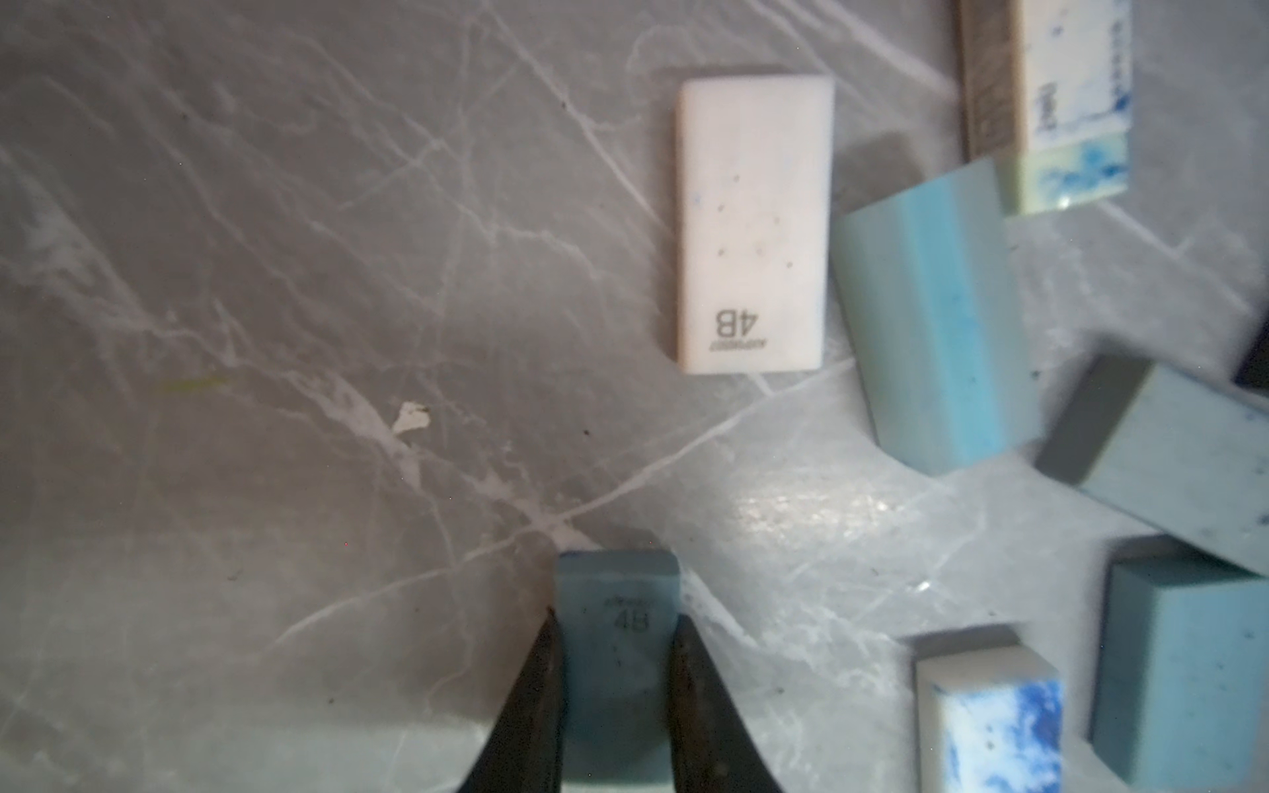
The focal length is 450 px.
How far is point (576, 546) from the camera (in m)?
0.093
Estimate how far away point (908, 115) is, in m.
0.078
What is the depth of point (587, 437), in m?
0.089
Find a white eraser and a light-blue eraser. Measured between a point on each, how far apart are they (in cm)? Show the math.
White eraser: at (755, 125), depth ≈ 7.0 cm
Light-blue eraser: at (927, 290), depth ≈ 7.0 cm
Offset across the image ≈ 3.7 cm
Depth offset = 7.0 - 7.0 = 0.0 cm
Straight-line distance = √(offset across the image² + depth offset²) = √(3.7² + 0.0²) = 3.7 cm
